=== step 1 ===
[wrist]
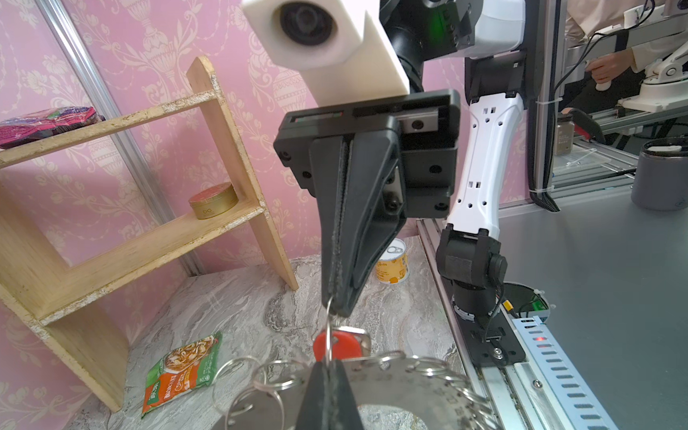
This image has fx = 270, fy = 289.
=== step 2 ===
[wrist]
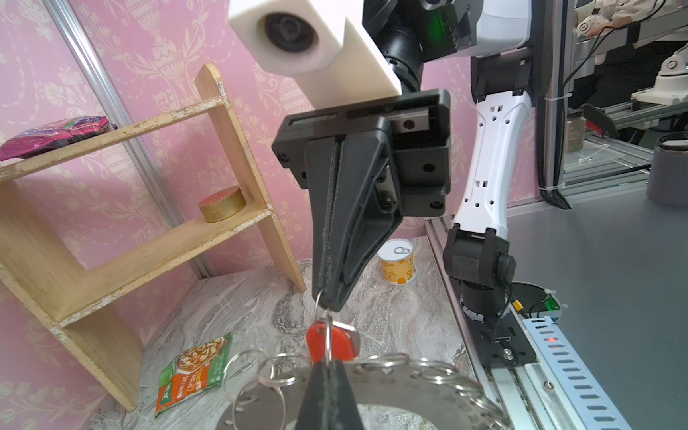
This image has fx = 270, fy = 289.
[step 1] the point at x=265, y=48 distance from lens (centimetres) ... 10.7
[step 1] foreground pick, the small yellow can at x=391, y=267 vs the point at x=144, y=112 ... point at x=144, y=112
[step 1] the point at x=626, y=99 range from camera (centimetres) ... 97.9
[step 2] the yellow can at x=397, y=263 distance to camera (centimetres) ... 55.7
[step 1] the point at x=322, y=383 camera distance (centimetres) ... 7.9
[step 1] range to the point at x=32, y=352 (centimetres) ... 45.8
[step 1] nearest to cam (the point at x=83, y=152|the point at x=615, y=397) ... point at x=615, y=397
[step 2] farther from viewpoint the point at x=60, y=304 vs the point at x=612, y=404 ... point at x=60, y=304
